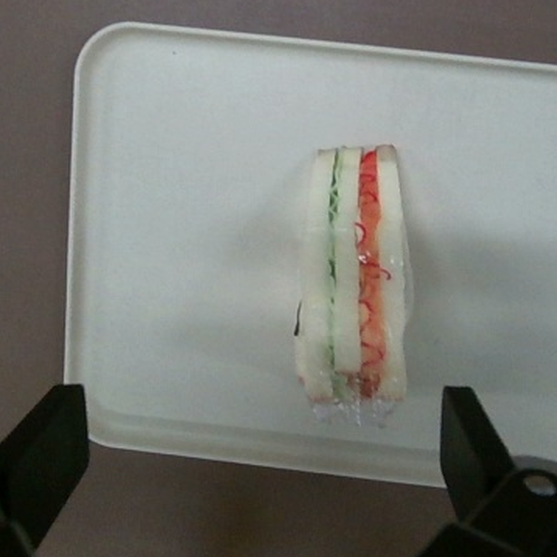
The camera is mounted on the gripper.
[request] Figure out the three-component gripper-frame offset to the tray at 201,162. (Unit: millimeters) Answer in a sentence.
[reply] I'd say 55 millimeters to the left, 41 millimeters up and 212 millimeters forward.
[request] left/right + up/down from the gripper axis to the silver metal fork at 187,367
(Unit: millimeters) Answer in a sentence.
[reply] I don't see the silver metal fork anywhere in the frame.
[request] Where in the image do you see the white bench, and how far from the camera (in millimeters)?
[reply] I don't see the white bench anywhere in the frame.
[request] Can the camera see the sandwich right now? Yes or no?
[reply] Yes
